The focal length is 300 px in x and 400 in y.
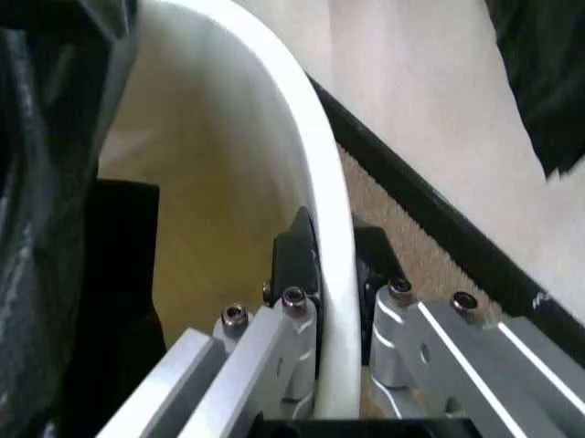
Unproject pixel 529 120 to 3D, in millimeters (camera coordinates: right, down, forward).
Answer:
(128, -40, 156)

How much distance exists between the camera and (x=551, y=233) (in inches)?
9.61

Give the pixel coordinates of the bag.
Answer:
(37,227)

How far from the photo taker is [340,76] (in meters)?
0.377

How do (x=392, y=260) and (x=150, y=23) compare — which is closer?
(x=392, y=260)

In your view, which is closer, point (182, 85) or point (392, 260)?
point (392, 260)

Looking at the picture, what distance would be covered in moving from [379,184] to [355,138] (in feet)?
0.191

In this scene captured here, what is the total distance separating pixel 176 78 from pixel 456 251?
0.320 meters

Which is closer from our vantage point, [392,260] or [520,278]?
[392,260]

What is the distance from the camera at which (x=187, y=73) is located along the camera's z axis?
171 millimetres

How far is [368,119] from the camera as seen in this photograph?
373 millimetres

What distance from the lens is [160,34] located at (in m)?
0.162

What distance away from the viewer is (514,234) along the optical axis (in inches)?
10.83

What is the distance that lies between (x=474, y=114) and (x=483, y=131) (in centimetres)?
1.4

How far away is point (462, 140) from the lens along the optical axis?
0.903ft

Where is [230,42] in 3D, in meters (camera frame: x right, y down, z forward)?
(-0.029, -0.067, 0.148)

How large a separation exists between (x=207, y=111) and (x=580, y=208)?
0.896 feet

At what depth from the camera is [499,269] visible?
303mm
